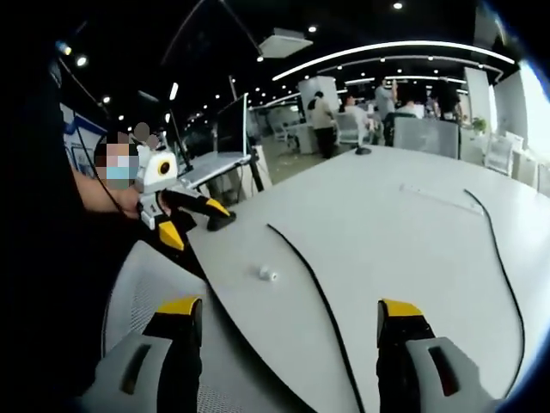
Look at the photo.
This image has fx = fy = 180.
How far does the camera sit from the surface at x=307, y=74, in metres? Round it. Around 4.10 metres.
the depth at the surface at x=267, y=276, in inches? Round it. About 13 inches from the camera.
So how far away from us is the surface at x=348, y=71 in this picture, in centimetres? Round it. I'd say 376 centimetres.
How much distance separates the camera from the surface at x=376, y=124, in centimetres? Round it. 308 centimetres, roughly.
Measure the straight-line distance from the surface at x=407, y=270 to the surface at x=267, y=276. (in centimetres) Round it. ~26 centimetres
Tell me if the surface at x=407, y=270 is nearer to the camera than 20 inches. yes
